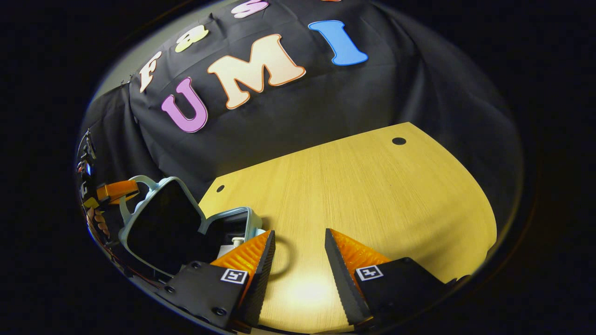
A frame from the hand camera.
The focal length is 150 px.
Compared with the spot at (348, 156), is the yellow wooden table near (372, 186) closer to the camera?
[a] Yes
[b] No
[a]
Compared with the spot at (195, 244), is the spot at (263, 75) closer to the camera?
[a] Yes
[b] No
[b]
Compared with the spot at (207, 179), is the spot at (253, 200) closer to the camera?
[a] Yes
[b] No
[a]
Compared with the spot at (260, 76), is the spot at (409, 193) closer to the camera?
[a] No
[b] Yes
[b]
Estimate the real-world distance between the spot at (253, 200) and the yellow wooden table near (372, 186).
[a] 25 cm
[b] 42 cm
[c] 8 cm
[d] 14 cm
[b]
